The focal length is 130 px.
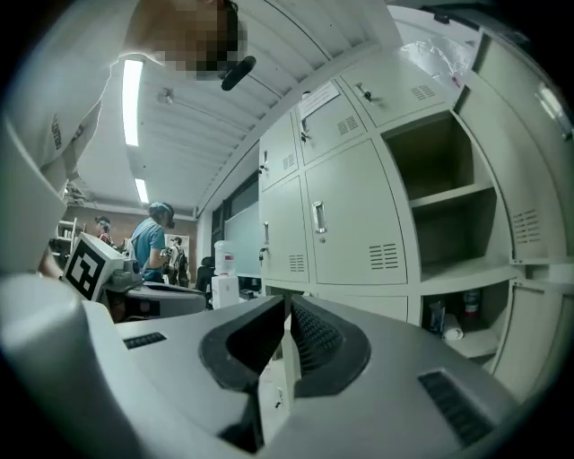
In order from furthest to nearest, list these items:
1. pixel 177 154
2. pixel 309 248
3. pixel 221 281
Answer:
pixel 177 154
pixel 221 281
pixel 309 248

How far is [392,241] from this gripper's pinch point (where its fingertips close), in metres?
0.316

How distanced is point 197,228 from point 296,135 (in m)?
4.500

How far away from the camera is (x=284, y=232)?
55.4cm

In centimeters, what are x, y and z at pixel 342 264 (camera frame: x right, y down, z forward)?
(15.7, 9.8, 37.1)

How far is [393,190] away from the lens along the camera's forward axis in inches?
11.32

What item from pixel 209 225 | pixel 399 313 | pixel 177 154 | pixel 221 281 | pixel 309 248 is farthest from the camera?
pixel 209 225

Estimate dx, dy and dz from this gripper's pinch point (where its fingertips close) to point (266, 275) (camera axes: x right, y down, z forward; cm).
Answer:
(-9.0, 16.0, 50.5)

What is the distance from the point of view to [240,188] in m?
2.740

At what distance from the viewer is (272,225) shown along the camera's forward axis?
2.016ft

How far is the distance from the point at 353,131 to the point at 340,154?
0.315ft

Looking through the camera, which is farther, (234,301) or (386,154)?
(234,301)

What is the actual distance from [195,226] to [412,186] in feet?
16.360

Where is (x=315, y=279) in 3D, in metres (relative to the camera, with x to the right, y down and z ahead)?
(0.091, 0.162, 0.429)

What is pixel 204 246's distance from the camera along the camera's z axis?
137.32 inches

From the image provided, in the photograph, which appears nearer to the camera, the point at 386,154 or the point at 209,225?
the point at 386,154

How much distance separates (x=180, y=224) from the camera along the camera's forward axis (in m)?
3.627

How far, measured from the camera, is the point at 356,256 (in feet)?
1.130

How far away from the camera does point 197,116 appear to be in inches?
50.19

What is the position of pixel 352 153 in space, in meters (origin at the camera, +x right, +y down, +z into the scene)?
(0.202, -0.241, 0.373)

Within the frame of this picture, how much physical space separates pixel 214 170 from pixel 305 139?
8.767 ft

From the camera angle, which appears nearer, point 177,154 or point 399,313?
point 399,313

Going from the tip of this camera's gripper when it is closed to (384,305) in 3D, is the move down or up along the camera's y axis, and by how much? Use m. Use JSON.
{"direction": "down", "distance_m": 0.136}

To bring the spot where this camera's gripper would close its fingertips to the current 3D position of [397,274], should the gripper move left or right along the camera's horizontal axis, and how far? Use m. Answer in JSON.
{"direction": "right", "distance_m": 0.269}

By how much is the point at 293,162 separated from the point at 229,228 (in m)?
2.802

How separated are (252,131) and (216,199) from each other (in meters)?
2.065

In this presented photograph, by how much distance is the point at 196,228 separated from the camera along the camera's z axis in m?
3.973
